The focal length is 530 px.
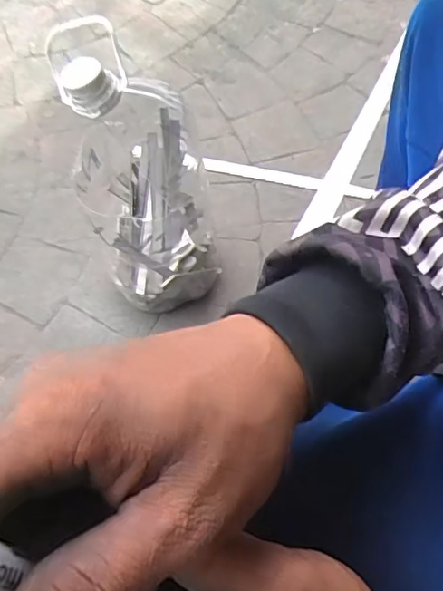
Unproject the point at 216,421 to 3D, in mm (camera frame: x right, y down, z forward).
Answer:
(-2, 36, 153)

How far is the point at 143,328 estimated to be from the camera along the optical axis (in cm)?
76.0

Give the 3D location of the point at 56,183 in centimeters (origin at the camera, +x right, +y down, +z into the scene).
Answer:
(-26.6, -18.1, 85.7)

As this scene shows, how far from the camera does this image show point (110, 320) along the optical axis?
0.76m

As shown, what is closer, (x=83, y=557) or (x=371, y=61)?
(x=83, y=557)

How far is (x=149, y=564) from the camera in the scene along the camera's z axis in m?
0.14

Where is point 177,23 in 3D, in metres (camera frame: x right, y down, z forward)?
(-0.088, -0.539, 1.039)

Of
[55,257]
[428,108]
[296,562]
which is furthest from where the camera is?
[55,257]

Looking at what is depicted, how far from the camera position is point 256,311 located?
0.19m

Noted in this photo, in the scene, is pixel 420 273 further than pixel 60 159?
No

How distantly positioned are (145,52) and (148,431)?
1.01 meters

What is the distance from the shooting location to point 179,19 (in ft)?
3.41

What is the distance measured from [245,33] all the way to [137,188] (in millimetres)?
522

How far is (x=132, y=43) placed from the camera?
100.3 centimetres

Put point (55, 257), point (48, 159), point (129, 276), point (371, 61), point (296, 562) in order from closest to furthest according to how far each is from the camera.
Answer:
point (296, 562) → point (129, 276) → point (55, 257) → point (48, 159) → point (371, 61)

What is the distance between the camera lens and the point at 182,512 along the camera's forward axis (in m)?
0.14

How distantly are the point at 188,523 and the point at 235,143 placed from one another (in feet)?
2.74

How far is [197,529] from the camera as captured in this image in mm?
143

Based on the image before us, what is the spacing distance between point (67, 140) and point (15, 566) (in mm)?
851

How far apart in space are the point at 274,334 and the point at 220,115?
32.43 inches

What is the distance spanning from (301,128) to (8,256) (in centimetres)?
53.4

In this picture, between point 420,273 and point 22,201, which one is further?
point 22,201

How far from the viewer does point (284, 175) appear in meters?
0.89
